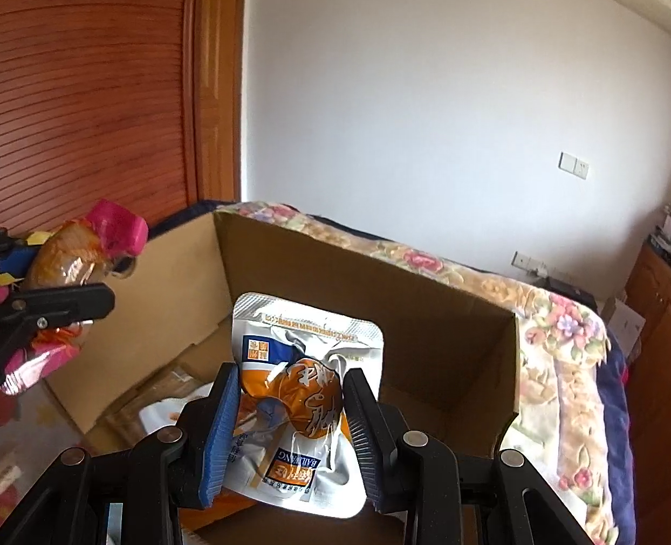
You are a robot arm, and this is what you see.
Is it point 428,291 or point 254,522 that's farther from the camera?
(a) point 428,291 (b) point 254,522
a
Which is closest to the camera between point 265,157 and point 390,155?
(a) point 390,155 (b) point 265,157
a
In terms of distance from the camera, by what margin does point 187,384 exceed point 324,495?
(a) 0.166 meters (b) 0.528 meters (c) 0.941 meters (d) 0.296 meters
a
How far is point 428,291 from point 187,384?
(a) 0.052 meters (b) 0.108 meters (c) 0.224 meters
c
